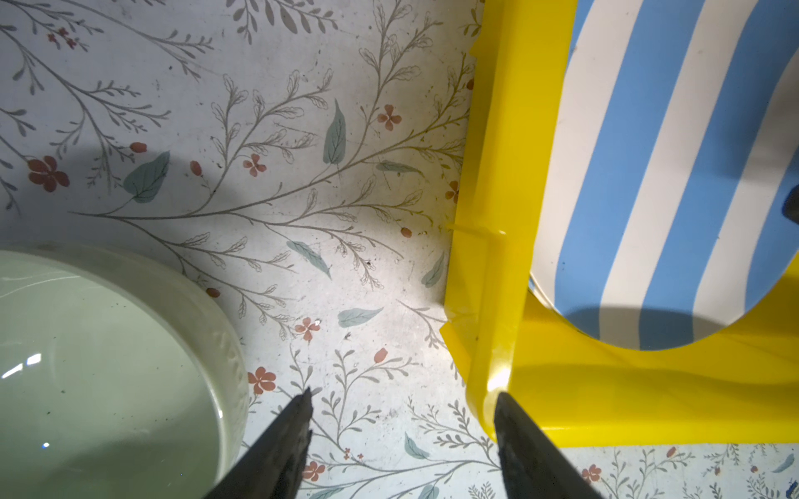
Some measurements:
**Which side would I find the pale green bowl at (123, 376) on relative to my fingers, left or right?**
Left.

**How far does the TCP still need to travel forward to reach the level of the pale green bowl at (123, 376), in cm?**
6.6 centimeters.

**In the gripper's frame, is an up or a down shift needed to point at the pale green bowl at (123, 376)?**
Down.

